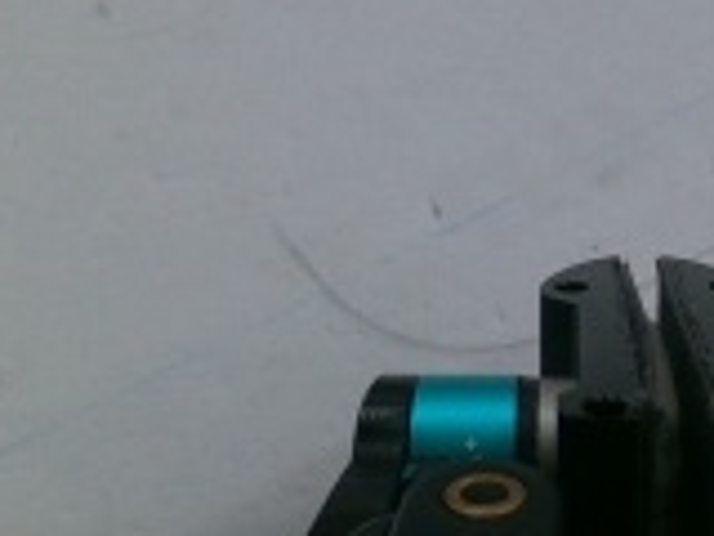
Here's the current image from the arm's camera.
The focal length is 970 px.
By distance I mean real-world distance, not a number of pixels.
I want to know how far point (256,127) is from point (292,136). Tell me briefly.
Approximately 0.6 cm.

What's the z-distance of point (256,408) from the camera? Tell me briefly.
13.3 cm.

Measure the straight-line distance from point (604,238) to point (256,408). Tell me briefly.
5.8 cm

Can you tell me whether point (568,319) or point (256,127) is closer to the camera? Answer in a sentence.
Point (568,319) is closest.

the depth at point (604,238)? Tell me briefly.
14.7 cm from the camera.

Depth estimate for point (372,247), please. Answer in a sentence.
It's about 14.7 cm away.

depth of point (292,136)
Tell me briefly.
Depth: 16.1 cm.

